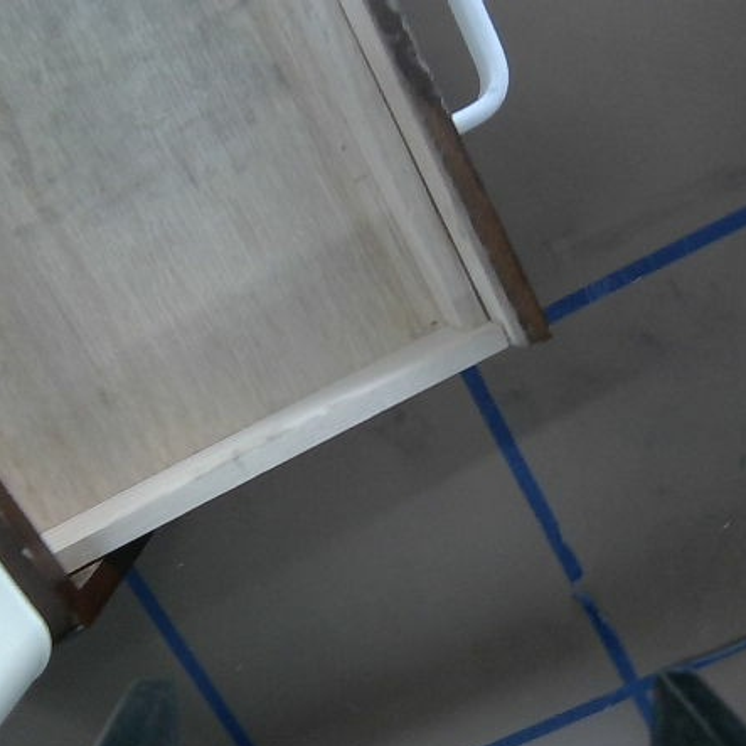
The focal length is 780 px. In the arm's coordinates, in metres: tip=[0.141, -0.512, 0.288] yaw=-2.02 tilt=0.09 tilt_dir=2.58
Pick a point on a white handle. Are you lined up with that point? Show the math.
White handle: at (479, 34)
Spot straight below the gripper: (380, 412)
Error right in the picture ~ 0.035 m
Error up in the picture ~ 0.163 m
Picture right, in the arm's axes = (cos(yaw), sin(yaw)) = (cos(-2.02), sin(-2.02)) = (-0.434, -0.901)
Picture up, in the arm's axes = (-sin(yaw), cos(yaw)) = (0.901, -0.434)
Move = error right * picture right + error up * picture up = 0.035 * (-0.434, -0.901) + 0.163 * (0.901, -0.434) = (0.132, -0.102) m
Target = tip + move = (0.141, -0.512) + (0.132, -0.102) = (0.273, -0.614) m
Distance to move = sqrt(0.132**2 + (-0.102)**2) = 0.167 m
Lined up (within 0.02 m)? 0.167 >= 0.02, so no
